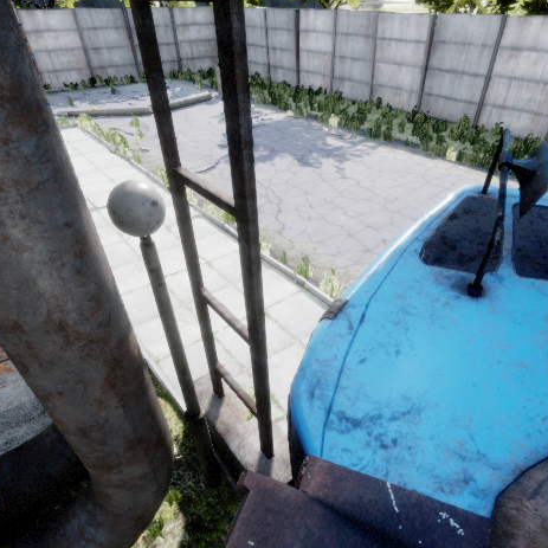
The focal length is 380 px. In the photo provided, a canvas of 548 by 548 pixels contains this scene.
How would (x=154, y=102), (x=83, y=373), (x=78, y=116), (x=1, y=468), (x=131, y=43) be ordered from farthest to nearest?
1. (x=131, y=43)
2. (x=78, y=116)
3. (x=1, y=468)
4. (x=154, y=102)
5. (x=83, y=373)

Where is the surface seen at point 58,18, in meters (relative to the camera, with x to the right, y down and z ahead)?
(-11.85, -14.01, 23.24)

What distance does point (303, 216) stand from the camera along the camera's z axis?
384 inches

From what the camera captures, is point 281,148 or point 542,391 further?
point 281,148

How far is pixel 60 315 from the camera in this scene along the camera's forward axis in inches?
67.1

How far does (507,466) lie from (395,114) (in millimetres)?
18772

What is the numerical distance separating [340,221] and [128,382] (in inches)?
313

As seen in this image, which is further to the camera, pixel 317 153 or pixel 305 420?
pixel 317 153

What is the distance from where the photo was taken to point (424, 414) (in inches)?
55.3

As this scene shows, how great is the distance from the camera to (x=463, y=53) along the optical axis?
51.2ft

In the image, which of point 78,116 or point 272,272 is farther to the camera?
point 78,116

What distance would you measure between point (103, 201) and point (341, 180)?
6.75 metres

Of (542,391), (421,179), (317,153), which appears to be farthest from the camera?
(317,153)

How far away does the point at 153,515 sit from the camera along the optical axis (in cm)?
281

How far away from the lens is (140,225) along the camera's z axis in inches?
87.5

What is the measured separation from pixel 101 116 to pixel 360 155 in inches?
496

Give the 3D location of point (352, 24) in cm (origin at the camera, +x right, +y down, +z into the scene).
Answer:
(385, -1194, 1943)

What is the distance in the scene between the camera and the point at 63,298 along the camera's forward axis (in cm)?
168

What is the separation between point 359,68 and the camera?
19.9m

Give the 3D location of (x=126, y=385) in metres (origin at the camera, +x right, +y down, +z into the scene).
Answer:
(-0.82, 0.63, 2.11)

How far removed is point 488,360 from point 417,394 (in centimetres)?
37

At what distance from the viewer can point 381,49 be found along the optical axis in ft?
60.2

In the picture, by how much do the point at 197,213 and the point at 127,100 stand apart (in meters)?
15.2
